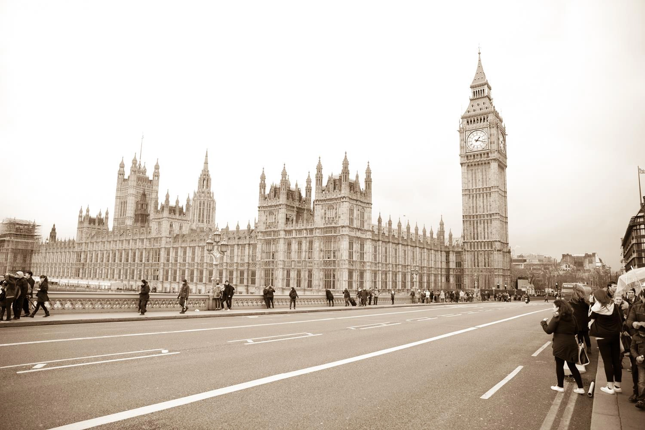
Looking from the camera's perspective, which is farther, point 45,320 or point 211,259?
point 211,259

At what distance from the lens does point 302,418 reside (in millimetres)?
6016

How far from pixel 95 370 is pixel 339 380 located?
16.2 feet

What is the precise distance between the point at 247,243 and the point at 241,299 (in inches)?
1460

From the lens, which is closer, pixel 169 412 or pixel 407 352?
pixel 169 412

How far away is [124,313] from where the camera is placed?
21297mm

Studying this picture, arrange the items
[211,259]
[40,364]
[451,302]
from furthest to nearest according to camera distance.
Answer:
[211,259], [451,302], [40,364]

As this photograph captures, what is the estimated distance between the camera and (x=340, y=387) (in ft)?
25.2

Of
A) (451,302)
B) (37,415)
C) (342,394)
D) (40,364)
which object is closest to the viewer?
(37,415)

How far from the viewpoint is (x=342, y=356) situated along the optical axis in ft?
34.9

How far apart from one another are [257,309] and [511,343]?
18.2 meters

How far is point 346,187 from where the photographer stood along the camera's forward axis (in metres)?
53.8

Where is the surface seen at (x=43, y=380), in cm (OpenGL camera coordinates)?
(-507, -300, -745)

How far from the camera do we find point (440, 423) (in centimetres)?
602

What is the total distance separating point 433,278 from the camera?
7644cm

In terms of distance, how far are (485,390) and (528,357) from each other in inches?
183

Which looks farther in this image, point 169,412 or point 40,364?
point 40,364

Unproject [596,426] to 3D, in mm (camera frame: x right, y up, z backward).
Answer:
(3979, -3072, -5973)

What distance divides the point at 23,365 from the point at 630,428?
432 inches

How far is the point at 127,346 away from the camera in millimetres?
11156

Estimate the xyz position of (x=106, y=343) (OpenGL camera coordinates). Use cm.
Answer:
(-611, -363, -1163)

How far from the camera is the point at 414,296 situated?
5006cm

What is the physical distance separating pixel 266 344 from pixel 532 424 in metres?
7.68
